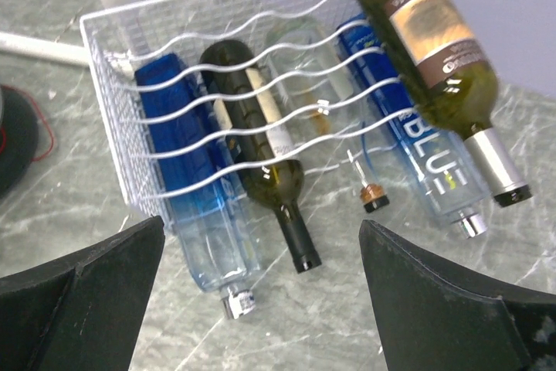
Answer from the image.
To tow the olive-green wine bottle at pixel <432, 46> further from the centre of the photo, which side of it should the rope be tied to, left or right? right
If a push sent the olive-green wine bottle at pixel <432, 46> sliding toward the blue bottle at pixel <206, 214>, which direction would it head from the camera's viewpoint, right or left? left
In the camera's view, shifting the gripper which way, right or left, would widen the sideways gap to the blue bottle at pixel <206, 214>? right
